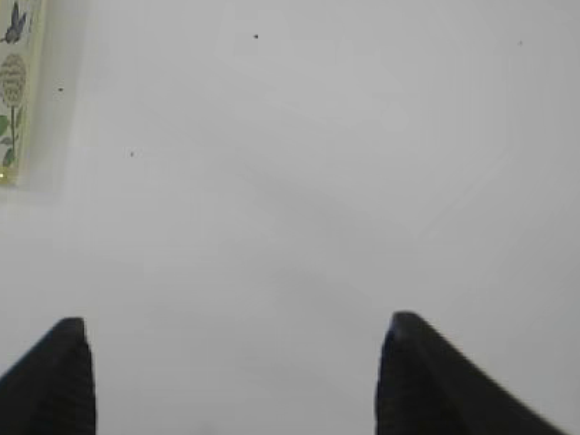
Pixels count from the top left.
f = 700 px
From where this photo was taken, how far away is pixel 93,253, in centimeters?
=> roughly 33.8 cm
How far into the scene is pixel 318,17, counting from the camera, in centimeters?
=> roughly 33.5 cm
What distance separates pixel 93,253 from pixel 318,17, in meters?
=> roughly 0.158 m
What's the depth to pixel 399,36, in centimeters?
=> roughly 33.3 cm
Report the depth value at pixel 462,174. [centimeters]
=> roughly 33.1 cm
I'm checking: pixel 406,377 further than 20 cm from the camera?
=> no
